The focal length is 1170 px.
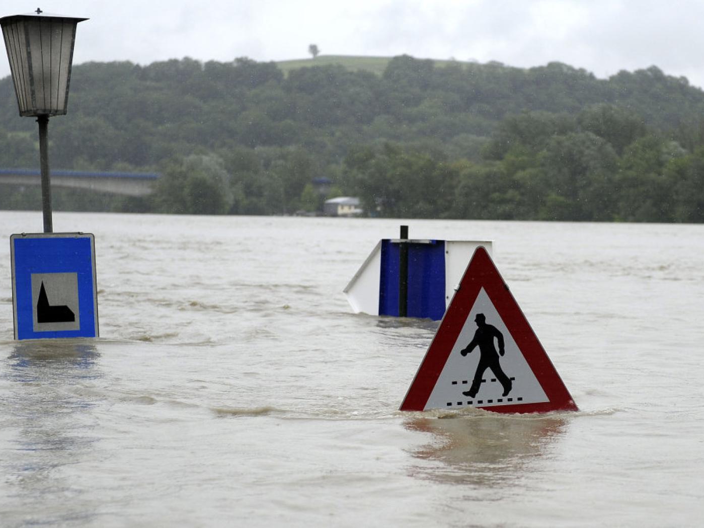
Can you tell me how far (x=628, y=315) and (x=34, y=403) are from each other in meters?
9.61

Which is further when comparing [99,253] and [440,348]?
[99,253]

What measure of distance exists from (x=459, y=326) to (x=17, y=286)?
512 cm

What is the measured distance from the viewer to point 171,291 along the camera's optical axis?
1856cm

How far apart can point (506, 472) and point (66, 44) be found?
22.4ft

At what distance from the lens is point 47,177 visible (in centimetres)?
1101

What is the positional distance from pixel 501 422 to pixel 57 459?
2.53 meters

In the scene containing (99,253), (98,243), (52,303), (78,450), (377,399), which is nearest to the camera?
(78,450)

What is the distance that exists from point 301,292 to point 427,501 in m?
14.0

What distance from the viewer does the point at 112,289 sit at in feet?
61.2

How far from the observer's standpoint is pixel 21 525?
14.3 feet

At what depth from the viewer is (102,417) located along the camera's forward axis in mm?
6782

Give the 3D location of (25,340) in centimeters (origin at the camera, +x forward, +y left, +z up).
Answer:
(1045, 292, -68)

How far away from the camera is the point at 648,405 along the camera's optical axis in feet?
25.1

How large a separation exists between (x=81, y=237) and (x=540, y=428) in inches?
207

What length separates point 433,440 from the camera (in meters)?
6.21

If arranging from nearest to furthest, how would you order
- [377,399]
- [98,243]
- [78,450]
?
[78,450] < [377,399] < [98,243]

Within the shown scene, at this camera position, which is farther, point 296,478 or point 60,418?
point 60,418

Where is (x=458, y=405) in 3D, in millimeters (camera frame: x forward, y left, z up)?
(6644, -603, -799)

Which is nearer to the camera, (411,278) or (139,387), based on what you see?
(139,387)

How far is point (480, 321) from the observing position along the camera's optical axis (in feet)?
21.5

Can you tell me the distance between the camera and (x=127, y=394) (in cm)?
771

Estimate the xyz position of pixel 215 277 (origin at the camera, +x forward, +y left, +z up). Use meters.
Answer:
(22.74, 2.65, -0.26)
